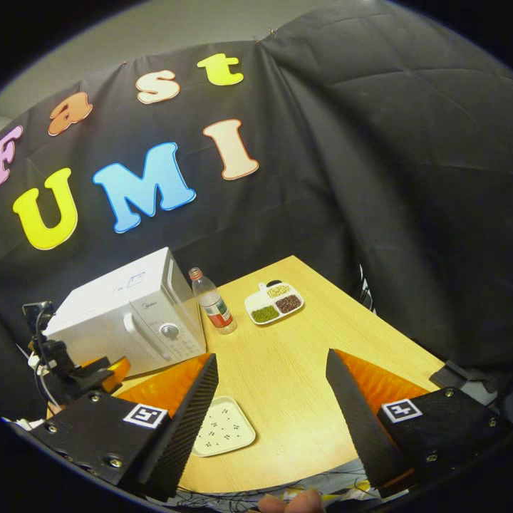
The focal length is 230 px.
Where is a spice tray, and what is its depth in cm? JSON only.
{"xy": [277, 300], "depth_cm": 63.2}
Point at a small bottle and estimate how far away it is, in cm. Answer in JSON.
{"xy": [201, 283], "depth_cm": 52.3}
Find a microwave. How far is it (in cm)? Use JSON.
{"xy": [128, 315], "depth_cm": 40.6}
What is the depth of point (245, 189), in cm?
83.9
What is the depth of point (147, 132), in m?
0.658
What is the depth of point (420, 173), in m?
0.498
